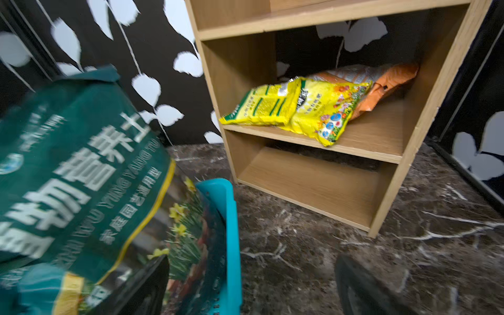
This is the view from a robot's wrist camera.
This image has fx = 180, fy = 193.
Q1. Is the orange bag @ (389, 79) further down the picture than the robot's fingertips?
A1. No.

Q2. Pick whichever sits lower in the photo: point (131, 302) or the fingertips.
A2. Point (131, 302) is lower in the photo.

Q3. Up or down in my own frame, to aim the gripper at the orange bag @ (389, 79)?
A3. It's up in the gripper's frame.

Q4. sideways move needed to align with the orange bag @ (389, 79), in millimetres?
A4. 191mm right.

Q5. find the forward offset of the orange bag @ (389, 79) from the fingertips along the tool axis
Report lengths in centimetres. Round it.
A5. 20cm in the pointing direction.

